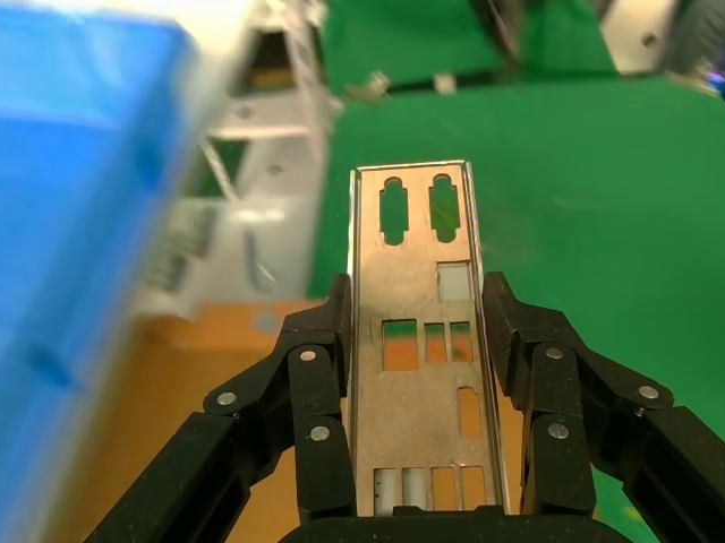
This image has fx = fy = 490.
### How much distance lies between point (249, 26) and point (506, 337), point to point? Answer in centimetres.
38.6 cm

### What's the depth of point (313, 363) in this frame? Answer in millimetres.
Its depth is about 118 mm.

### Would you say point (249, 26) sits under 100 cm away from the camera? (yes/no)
Yes

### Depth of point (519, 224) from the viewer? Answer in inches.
Approximately 23.8 in.

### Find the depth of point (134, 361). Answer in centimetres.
45.6 cm or so.

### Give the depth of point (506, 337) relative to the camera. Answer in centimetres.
Somewhere near 13.0 cm.

